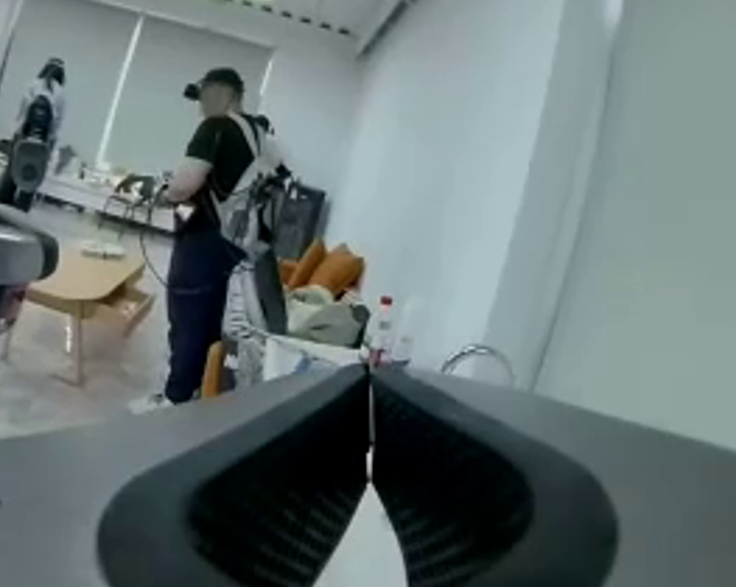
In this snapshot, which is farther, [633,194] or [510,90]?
[510,90]

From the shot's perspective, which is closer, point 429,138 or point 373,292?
point 429,138

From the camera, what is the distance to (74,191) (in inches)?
150.48

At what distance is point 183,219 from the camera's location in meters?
1.73

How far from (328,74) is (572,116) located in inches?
134.79

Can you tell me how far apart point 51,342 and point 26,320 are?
0.25 meters

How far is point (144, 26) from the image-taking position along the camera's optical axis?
330.3 cm

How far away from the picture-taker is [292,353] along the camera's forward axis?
1164mm

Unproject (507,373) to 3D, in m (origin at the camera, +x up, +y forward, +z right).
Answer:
(-0.164, 0.840, 0.270)

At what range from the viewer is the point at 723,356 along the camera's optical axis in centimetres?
63.5

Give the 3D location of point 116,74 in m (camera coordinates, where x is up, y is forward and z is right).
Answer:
(2.017, 3.456, -2.579)

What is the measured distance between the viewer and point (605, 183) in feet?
3.15

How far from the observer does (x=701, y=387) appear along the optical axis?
2.216 feet

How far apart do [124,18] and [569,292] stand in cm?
454.9

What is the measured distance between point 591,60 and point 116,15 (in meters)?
4.44

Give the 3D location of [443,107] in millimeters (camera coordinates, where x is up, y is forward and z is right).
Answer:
(776, 1651, 327)

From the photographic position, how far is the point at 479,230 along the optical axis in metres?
1.20

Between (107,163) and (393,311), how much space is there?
156.36 inches

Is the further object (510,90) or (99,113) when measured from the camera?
(99,113)

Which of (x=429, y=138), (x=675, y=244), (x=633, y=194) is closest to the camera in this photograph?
(x=675, y=244)

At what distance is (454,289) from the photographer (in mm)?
1301

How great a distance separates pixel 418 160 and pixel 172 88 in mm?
3062

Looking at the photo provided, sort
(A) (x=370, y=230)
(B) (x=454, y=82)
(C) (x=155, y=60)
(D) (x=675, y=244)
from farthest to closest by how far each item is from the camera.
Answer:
1. (C) (x=155, y=60)
2. (A) (x=370, y=230)
3. (B) (x=454, y=82)
4. (D) (x=675, y=244)
